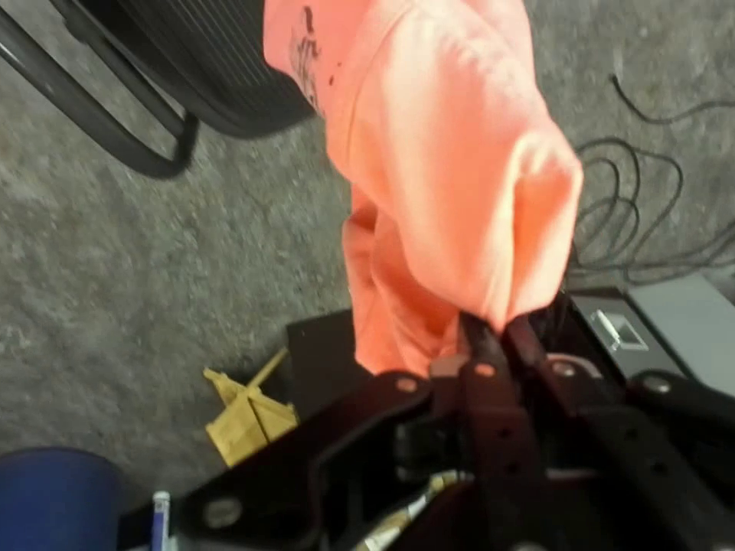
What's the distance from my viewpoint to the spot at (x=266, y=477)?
9 cm
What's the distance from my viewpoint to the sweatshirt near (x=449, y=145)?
15 cm
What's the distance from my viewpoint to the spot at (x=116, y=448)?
207 cm
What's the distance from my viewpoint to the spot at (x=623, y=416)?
10 cm
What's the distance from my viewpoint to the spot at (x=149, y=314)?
170 cm
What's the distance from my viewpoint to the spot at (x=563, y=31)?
135 cm
